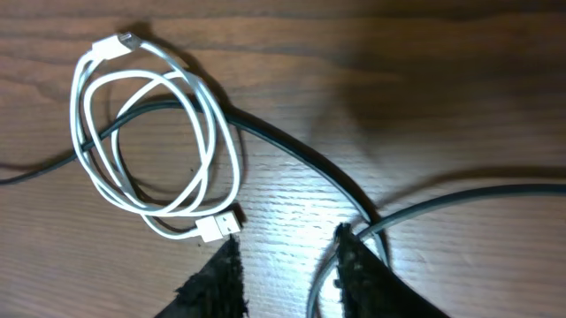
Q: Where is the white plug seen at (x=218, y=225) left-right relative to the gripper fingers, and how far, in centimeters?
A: left: 3.5
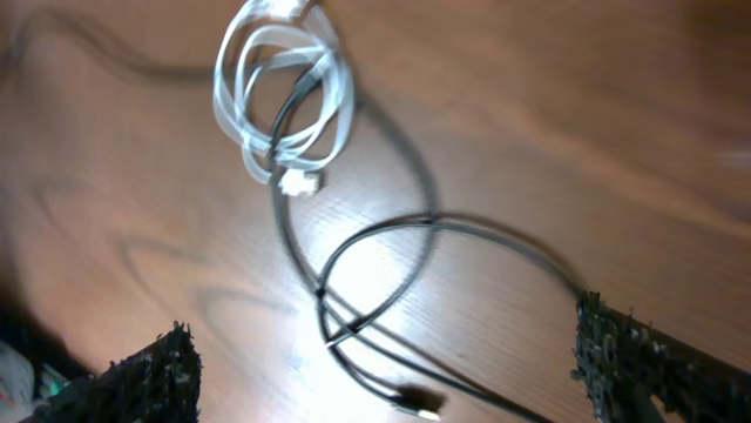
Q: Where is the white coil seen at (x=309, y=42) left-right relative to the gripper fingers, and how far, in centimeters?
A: left: 4.3
